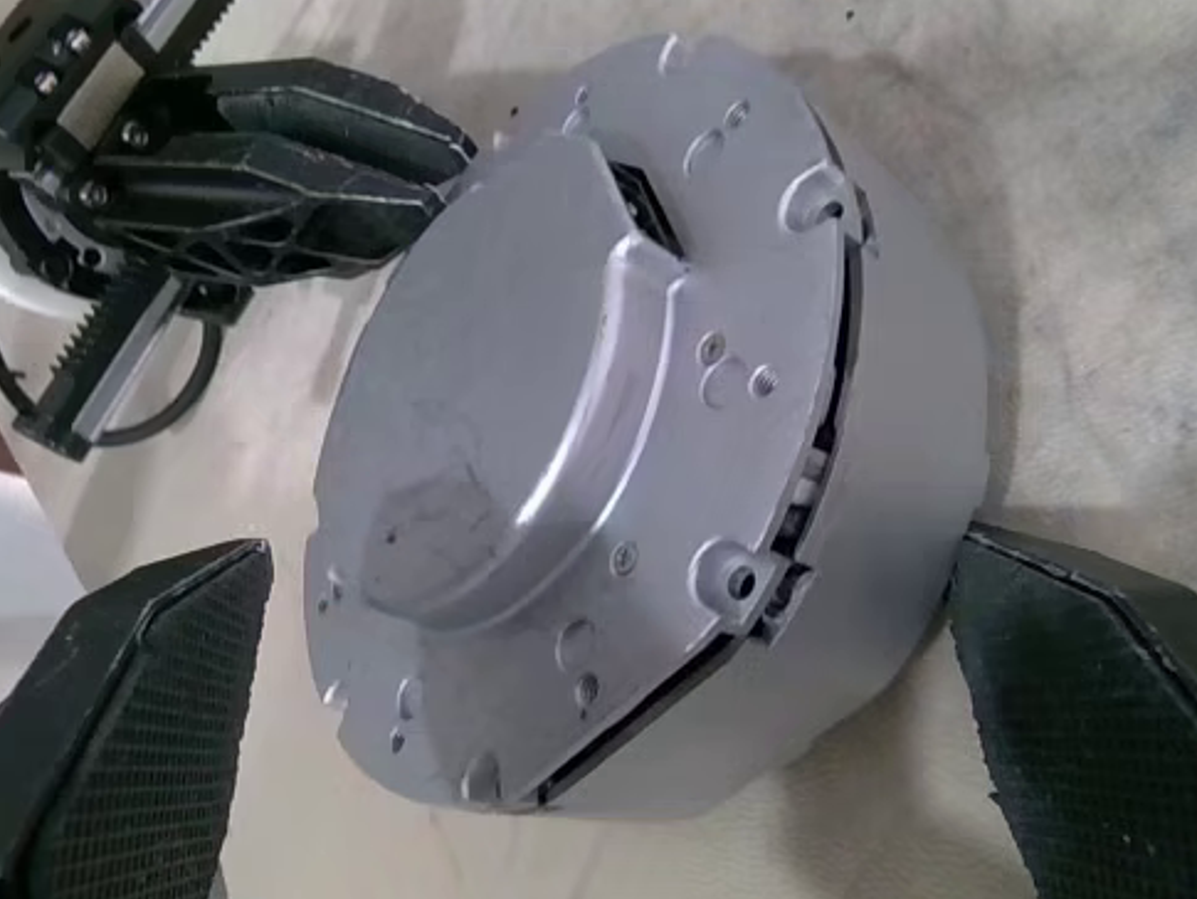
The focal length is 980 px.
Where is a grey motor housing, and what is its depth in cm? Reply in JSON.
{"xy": [652, 480], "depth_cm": 9.1}
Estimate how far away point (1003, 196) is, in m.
0.111
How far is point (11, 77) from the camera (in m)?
0.155
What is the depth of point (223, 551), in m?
0.093
